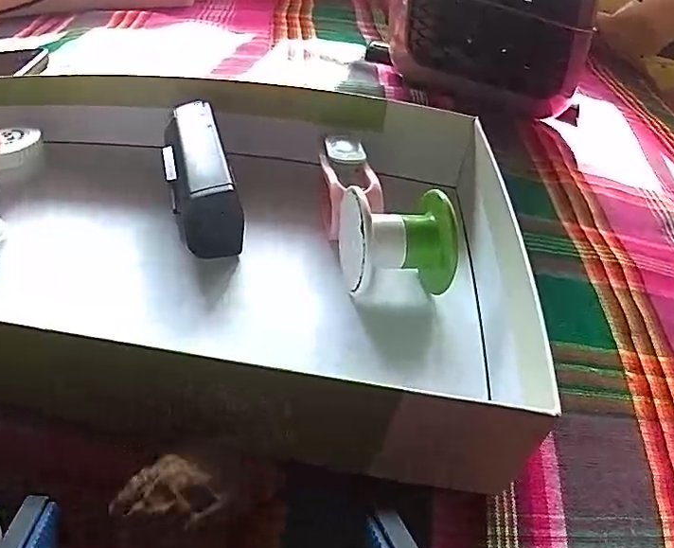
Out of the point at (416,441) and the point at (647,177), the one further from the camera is the point at (647,177).
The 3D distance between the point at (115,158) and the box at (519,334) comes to 0.177 meters.
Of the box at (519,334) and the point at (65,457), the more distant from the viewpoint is the box at (519,334).
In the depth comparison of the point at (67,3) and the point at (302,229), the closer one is the point at (302,229).
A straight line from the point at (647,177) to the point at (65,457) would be 0.341 meters long.
